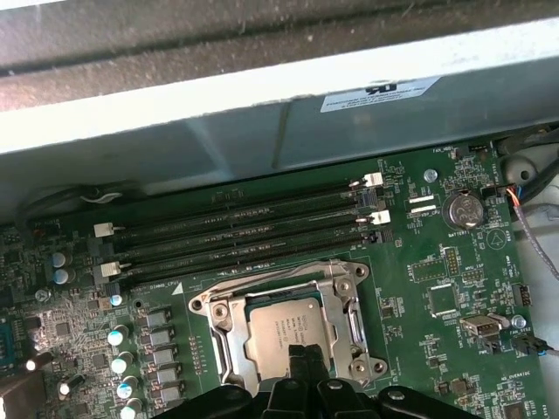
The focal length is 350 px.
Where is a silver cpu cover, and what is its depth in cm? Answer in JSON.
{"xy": [307, 305], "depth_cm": 18.8}
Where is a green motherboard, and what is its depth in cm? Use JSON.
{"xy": [109, 281], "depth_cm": 17.9}
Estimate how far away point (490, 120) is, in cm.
16.6
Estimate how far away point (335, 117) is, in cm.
10.8
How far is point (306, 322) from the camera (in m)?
0.188
